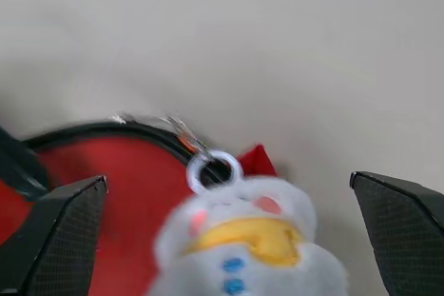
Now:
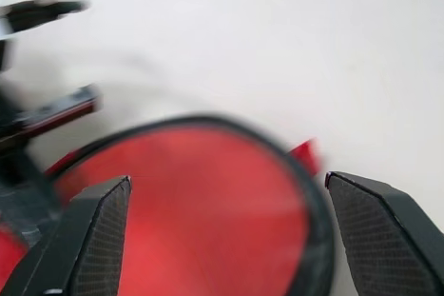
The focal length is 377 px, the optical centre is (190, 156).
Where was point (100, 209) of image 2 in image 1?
on the gripper
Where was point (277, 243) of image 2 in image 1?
out of view
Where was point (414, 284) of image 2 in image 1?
on the gripper
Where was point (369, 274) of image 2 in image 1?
on the gripper
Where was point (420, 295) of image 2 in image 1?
on the gripper
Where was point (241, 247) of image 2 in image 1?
out of view
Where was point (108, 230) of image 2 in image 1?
on the gripper
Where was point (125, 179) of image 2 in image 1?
on the gripper
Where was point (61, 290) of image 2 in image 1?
on the gripper
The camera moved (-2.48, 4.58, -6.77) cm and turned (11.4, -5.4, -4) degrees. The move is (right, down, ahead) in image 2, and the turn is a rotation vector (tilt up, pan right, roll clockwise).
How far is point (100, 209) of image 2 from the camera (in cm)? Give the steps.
Same point in image 1: it moves with the camera, so can't triangulate
Estimated depth ≈ 7.7 cm
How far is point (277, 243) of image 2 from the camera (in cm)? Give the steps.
Same point in image 1: out of view, so can't triangulate
Estimated depth ≈ 18.9 cm
